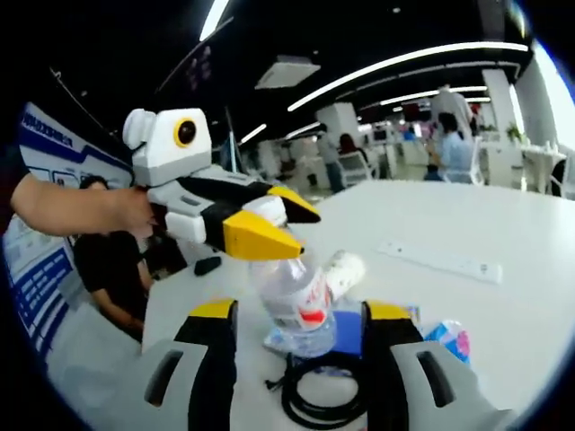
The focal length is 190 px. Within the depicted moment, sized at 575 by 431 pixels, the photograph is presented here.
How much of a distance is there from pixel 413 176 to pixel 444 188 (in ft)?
11.18

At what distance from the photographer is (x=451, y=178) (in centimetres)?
139.7

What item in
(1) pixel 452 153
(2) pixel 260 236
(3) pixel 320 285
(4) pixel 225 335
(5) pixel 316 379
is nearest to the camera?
(4) pixel 225 335

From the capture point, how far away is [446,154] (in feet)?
4.56

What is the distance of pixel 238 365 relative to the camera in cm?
20.9

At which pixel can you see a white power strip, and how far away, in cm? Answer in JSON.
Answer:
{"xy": [440, 259], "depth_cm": 28.9}

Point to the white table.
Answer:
(503, 224)

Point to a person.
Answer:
[112, 260]

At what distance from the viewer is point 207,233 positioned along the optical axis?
0.385 feet

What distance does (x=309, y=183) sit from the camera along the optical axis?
4.71m

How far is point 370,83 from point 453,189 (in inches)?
194.32

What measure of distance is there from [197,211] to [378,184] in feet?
3.14

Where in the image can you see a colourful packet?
(447, 338)

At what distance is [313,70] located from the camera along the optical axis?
255.5cm

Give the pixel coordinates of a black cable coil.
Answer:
(323, 400)

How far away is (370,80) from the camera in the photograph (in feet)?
12.35

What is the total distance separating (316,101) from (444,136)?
4370 mm

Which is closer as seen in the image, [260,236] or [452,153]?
[260,236]

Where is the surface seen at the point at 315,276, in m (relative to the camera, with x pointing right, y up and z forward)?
(0.014, -0.043, 0.137)

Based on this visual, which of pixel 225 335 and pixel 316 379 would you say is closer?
pixel 225 335

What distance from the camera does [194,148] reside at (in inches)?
5.88

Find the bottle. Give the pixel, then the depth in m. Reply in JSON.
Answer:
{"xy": [296, 305], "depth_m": 0.133}

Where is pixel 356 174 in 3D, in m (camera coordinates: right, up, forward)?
(0.891, 0.654, 2.689)
